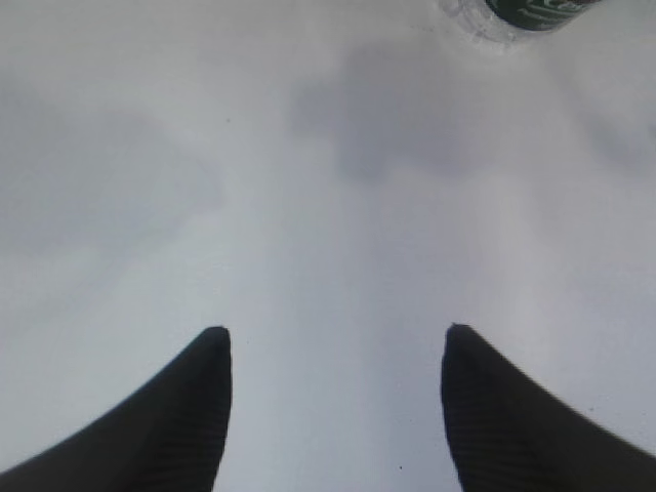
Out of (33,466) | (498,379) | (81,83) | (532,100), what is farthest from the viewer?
(532,100)

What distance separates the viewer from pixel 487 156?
0.25 metres

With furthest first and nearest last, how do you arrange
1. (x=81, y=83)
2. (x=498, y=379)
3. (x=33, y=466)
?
(x=81, y=83), (x=498, y=379), (x=33, y=466)

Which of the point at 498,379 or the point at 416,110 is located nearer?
the point at 498,379

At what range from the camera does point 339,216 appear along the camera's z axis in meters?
0.24

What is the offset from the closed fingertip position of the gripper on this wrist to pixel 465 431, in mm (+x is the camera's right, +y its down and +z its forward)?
(26, 9, -17)

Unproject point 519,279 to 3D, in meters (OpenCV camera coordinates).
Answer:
(0.096, 0.025, 0.254)

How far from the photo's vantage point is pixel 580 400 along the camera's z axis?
0.857 ft

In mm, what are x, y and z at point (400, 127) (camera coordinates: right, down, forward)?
(35, -49, 243)

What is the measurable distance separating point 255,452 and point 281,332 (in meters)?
0.06

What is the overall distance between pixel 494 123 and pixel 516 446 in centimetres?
19.6

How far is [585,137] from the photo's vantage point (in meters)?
0.25

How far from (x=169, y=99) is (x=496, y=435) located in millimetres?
201

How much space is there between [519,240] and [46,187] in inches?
8.85

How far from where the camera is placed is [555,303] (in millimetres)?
256

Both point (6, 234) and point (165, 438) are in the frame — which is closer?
point (165, 438)

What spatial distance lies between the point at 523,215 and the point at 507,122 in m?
0.05

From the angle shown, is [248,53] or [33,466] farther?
[248,53]

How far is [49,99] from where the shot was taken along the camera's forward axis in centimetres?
22.7

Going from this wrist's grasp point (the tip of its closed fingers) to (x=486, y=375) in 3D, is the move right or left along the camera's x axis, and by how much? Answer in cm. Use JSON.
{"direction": "right", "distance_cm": 2.7}

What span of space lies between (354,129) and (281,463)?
0.546ft

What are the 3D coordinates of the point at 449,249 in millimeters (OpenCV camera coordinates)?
(60, 10, 249)

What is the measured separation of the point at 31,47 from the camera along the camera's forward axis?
0.739ft

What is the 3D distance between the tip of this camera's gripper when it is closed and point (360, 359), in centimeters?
13.3

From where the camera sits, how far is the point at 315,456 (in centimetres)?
25.0

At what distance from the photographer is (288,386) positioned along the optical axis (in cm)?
24.6

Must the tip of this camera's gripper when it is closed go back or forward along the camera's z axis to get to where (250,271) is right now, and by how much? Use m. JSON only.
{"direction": "forward", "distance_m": 0.120}
